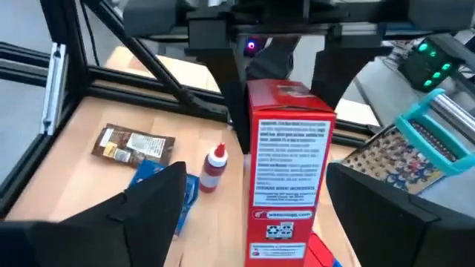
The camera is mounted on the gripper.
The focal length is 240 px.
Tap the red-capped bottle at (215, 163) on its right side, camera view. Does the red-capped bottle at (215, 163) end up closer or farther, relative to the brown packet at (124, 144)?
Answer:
closer
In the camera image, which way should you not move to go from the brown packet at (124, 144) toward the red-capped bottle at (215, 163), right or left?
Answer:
left
